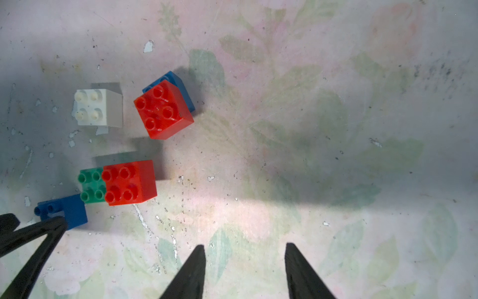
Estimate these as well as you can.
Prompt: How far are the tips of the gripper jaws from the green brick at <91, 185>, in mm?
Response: about 162 mm

